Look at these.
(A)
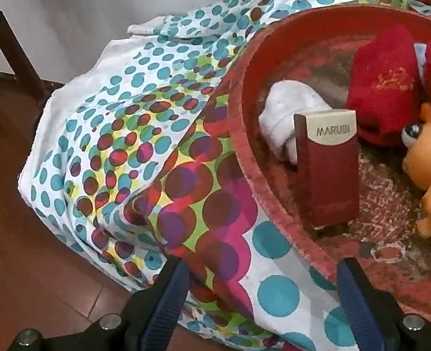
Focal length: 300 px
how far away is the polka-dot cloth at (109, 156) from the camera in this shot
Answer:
36.7 cm
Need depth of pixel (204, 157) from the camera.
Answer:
21.7 cm
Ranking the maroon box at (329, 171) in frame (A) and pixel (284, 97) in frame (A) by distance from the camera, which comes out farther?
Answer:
Pixel (284, 97) in frame (A)
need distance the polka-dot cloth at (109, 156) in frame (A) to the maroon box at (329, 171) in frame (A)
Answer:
29.2 cm
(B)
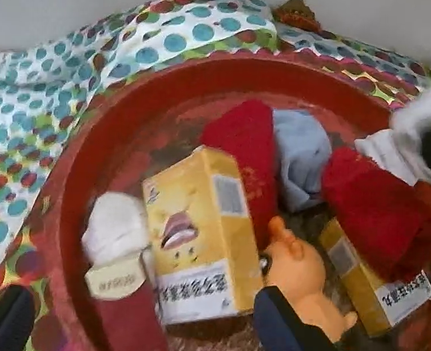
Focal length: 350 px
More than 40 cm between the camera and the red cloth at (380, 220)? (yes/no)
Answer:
No
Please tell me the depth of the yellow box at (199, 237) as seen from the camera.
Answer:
17.3 cm
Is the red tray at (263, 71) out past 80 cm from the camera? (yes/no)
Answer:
No
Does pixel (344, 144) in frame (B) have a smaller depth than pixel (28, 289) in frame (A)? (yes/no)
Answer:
Yes
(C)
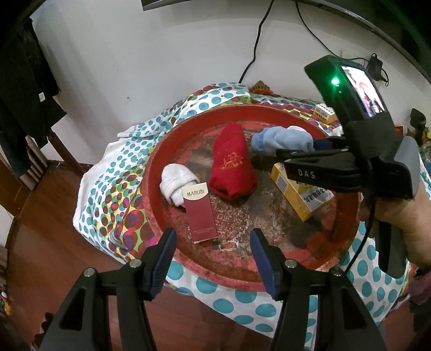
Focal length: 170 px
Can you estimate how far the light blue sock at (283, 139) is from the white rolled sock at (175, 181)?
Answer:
14.9 cm
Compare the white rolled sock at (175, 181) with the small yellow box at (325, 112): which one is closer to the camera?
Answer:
The white rolled sock
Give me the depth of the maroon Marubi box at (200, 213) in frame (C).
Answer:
17.4 cm
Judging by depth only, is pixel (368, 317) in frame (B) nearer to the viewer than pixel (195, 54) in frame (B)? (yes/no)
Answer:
Yes
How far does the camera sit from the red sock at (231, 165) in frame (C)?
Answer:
19.8 cm
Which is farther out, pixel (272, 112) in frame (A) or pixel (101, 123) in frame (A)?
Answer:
Pixel (101, 123) in frame (A)
